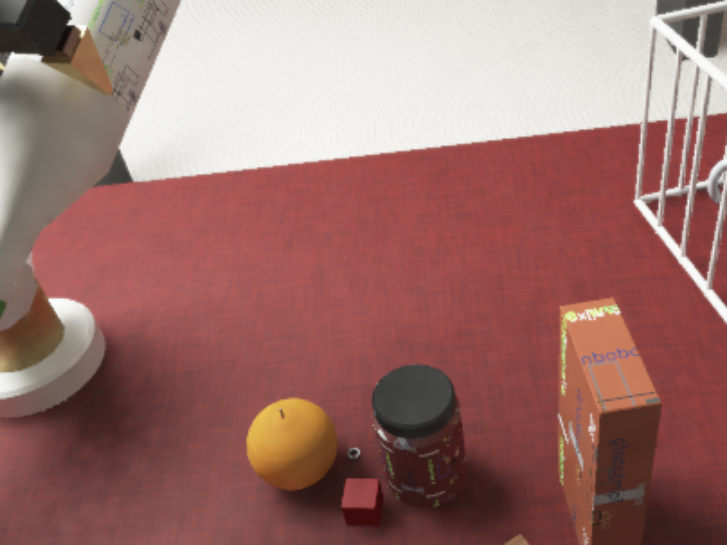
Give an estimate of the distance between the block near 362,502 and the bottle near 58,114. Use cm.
33.6 centimeters
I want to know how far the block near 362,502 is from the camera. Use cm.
58.5 centimeters
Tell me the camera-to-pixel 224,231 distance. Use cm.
92.1 centimeters
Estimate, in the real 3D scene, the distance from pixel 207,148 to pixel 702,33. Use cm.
184.7 centimeters
